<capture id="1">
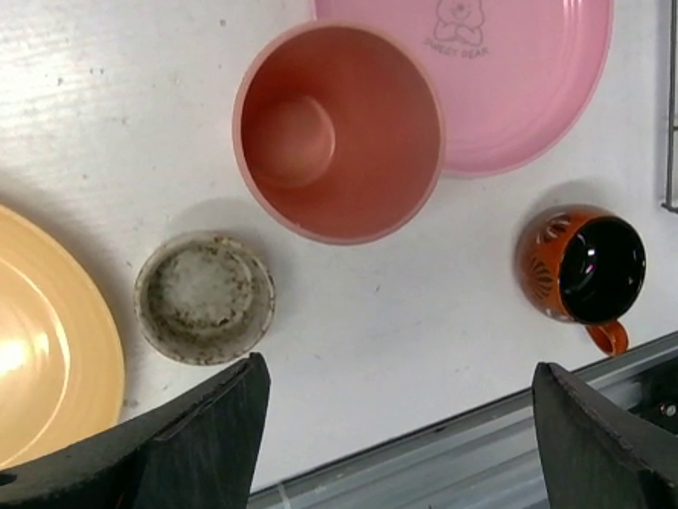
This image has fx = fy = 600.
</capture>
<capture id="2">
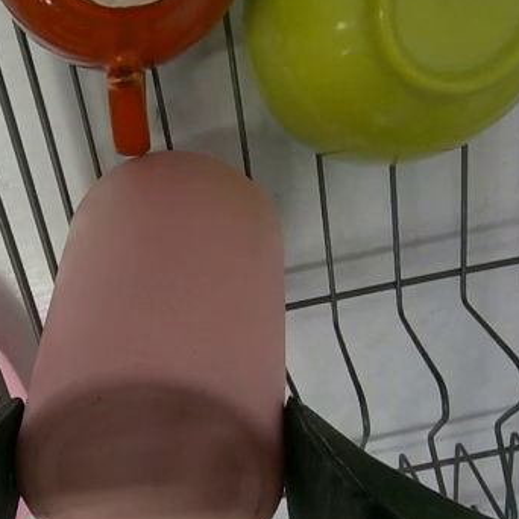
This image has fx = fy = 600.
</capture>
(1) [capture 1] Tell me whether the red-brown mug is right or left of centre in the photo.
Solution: right
